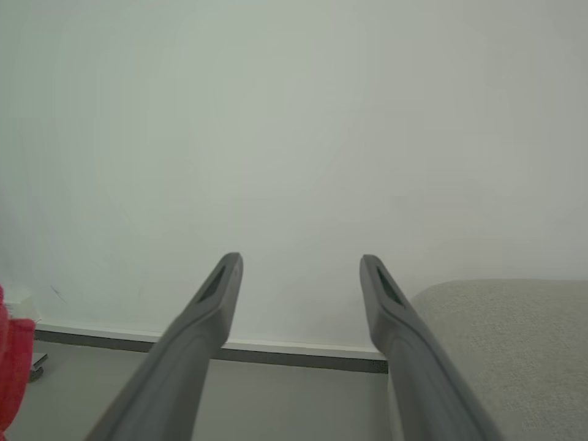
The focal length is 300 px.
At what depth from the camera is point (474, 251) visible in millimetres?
591

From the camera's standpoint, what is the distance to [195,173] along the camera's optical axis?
0.64 m

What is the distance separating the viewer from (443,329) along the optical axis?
38.0 cm

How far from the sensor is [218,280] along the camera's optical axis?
9.3 cm

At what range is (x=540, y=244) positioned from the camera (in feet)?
1.84

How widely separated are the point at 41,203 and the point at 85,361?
0.44 m

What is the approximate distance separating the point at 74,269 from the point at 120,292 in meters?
0.14

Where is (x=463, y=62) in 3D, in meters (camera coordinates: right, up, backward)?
(0.284, 0.267, -0.501)

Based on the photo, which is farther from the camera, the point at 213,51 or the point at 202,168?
the point at 202,168

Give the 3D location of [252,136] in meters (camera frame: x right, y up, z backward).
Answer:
(-0.084, 0.165, -0.600)

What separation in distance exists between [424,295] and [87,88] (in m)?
0.77

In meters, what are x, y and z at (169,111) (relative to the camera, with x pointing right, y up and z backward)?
(-0.249, 0.216, -0.613)

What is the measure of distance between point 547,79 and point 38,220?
113.1cm

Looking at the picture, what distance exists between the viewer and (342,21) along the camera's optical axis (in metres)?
0.52

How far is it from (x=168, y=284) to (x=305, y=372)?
416 mm

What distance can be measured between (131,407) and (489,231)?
668mm

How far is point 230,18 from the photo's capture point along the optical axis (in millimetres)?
545

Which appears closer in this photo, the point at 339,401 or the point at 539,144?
the point at 539,144

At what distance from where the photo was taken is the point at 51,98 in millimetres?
647

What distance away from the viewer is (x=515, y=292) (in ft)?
1.32
